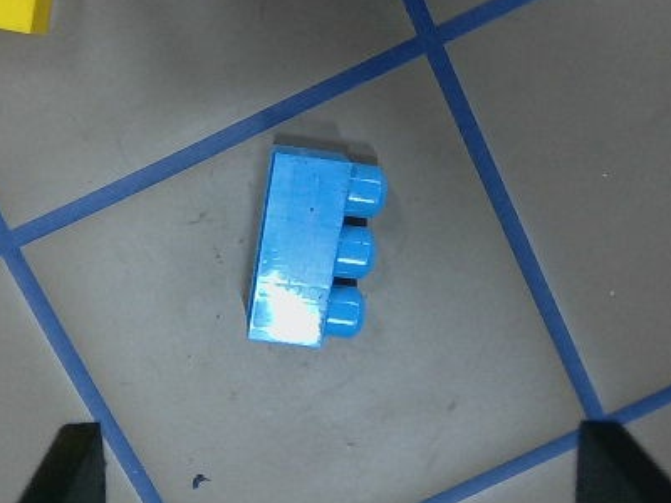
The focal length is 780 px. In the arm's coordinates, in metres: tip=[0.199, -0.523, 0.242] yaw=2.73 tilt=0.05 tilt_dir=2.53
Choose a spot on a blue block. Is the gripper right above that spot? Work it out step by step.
Blue block: pixel (316, 188)
Going straight down, the gripper lands at: (292, 222)
Error right in the image ≈ 0.012 m
Error up in the image ≈ 0.016 m
Image right, in the arm's axes = (cos(yaw), sin(yaw)) = (cos(2.73), sin(2.73)) = (-0.916, 0.400)
Image up, in the arm's axes = (-sin(yaw), cos(yaw)) = (-0.400, -0.916)
Move = error right × image right + error up × image up = 0.012 × (-0.916, 0.400) + 0.016 × (-0.400, -0.916) = (-0.017, -0.010) m
Goal = tip + move = (0.199, -0.523) + (-0.017, -0.010) = (0.182, -0.533) m
Length of the move = √((-0.017)² + (-0.010)²) = 0.01972 m
Lined up (within 0.02 m)? 0.01972 < 0.02, so yes
